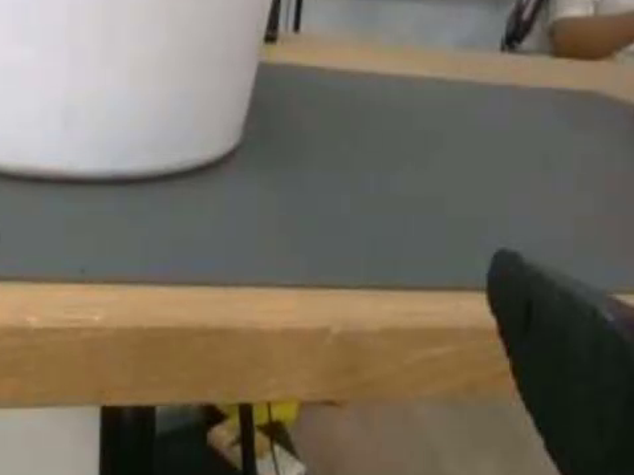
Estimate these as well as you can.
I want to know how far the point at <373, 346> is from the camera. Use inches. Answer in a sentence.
The distance between the lens and the point at <373, 346> is 9.6 in.
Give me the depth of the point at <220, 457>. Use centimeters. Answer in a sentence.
The range from the camera to the point at <220, 457> is 135.0 cm.
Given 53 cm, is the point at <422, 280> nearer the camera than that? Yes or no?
Yes
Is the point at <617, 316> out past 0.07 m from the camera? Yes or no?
Yes
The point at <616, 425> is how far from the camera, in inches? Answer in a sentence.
The depth of the point at <616, 425> is 4.1 in.
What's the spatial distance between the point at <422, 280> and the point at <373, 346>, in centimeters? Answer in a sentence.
The distance separating the point at <422, 280> and the point at <373, 346> is roughly 3.9 cm.
